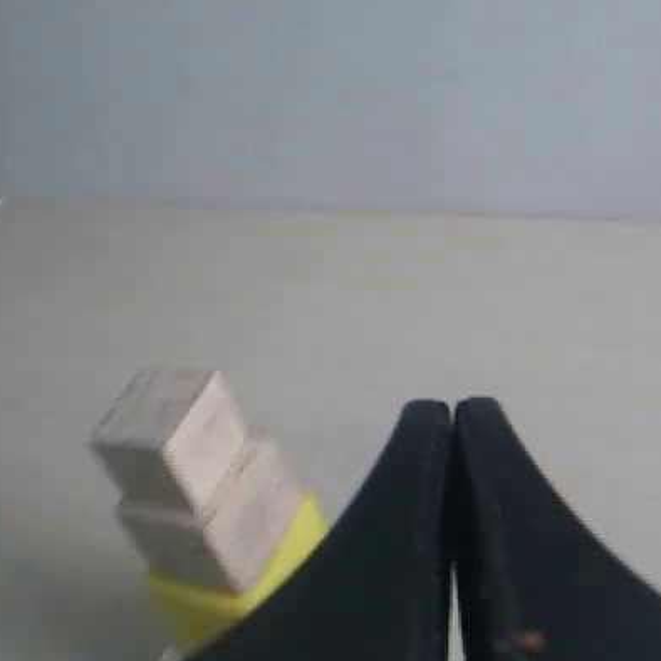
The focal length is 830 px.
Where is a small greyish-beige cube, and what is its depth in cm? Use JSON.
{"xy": [170, 438], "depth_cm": 32.7}
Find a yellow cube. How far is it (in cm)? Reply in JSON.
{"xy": [200, 614], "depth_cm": 37.9}
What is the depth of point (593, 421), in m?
0.57
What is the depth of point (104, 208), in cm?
94.8
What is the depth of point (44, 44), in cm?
84.5
